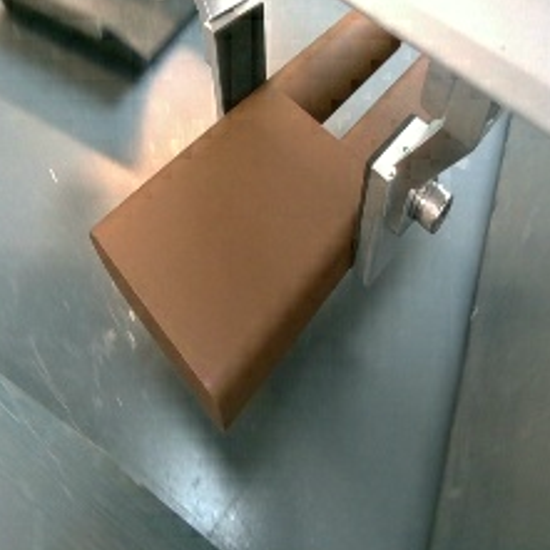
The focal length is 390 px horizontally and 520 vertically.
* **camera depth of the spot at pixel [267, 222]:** 123 mm
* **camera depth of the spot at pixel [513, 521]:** 113 mm
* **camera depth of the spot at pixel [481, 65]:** 63 mm
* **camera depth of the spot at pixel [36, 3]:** 204 mm
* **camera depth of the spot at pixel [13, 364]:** 157 mm
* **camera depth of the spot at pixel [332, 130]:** 220 mm
